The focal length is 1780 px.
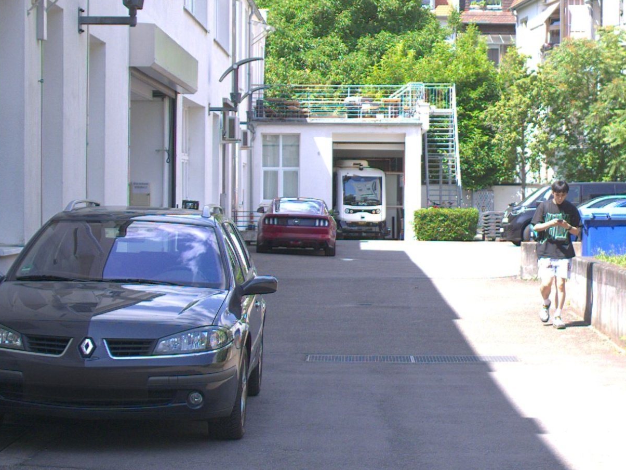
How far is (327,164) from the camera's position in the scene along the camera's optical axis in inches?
2332

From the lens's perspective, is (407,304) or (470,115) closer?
(407,304)

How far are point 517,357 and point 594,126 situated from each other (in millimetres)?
50791

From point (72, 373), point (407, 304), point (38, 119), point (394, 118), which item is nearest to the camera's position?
point (72, 373)

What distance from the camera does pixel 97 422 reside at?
10372 mm

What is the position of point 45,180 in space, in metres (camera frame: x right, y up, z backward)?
(-2.34, 0.47, -15.70)

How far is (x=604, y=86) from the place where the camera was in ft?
225

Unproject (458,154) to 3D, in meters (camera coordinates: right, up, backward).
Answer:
(5.37, 2.94, -65.24)

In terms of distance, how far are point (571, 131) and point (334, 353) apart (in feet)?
162

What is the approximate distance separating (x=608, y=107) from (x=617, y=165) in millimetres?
2666

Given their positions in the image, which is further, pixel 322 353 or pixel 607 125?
pixel 607 125

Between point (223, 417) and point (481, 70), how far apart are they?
6067 centimetres

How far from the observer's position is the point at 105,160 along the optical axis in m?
21.3

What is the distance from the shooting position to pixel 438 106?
59.1 m

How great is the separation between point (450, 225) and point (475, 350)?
38572mm

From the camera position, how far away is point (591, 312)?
892 inches

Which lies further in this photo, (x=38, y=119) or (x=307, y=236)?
(x=307, y=236)

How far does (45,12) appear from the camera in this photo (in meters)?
15.6

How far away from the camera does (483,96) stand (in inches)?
2765

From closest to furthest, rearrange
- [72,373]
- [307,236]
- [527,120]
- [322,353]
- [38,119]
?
[72,373] < [38,119] < [322,353] < [307,236] < [527,120]

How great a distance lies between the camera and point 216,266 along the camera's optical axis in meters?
13.8

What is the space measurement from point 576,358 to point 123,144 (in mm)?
6552

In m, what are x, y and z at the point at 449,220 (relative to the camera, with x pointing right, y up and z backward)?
(4.40, 0.46, -57.22)
